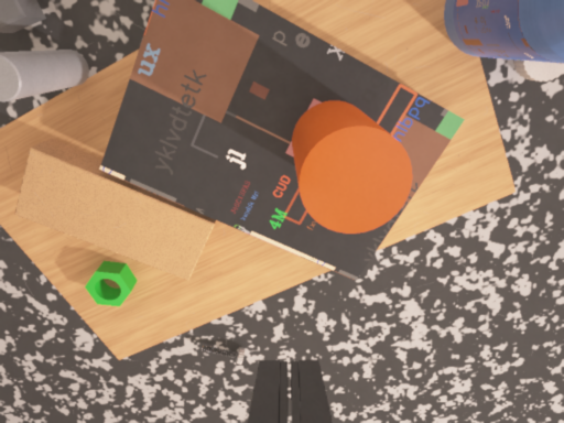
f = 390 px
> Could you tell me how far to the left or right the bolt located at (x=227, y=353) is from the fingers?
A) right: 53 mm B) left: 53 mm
B)
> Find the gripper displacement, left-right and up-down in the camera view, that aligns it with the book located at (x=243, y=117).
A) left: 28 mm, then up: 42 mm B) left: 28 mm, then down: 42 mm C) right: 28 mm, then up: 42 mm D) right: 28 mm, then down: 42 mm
A)
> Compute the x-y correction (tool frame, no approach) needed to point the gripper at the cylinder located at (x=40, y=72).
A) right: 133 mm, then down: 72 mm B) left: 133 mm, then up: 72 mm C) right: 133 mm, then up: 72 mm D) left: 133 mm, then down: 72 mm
B)
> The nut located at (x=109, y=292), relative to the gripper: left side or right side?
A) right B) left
B)
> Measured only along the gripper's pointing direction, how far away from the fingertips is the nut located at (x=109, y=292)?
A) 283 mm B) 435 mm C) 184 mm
C)
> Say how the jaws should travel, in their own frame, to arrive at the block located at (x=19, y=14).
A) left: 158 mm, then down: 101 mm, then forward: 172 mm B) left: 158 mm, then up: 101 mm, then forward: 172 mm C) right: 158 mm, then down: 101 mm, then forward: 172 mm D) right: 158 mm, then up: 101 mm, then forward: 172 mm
B)
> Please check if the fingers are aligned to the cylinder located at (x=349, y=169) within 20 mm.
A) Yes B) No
B)
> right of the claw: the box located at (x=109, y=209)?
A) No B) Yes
A)
